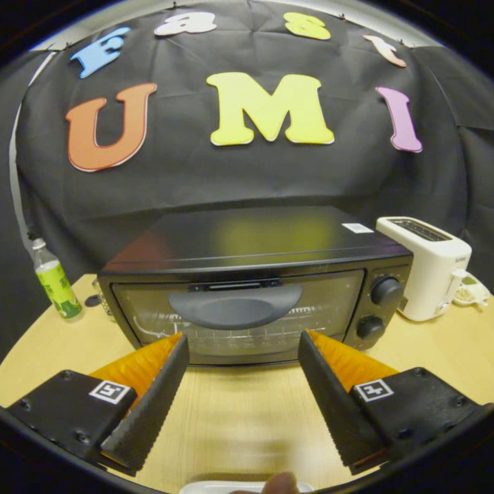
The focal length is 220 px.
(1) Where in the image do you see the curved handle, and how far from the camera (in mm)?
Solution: (235, 307), 173 millimetres
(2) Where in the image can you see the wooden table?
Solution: (238, 412)
